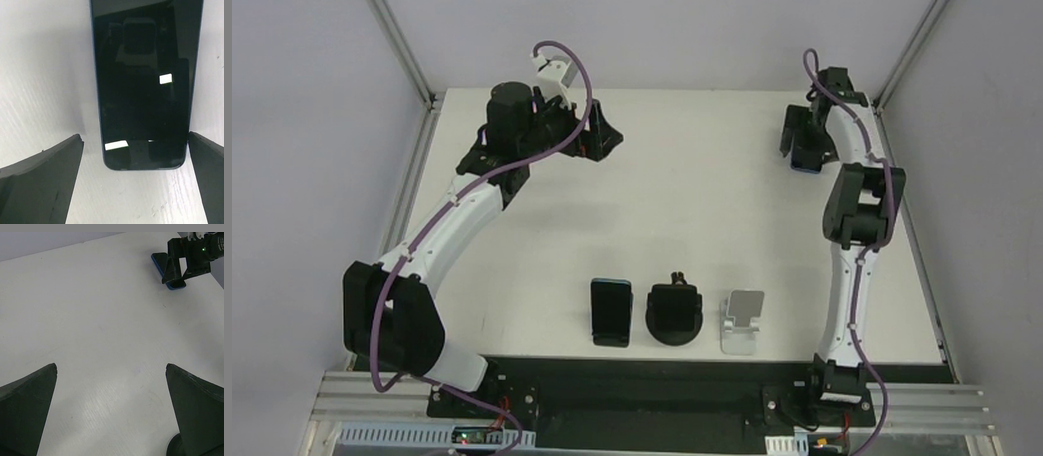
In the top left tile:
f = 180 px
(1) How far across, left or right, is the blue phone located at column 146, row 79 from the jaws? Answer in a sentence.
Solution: The off-center distance of the blue phone located at column 146, row 79 from the gripper centerline is 0.3 in to the right.
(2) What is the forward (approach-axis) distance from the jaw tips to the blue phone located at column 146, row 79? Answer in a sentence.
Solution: Along the gripper's pointing direction, the blue phone located at column 146, row 79 lies ahead of the fingertips by 0.9 in.
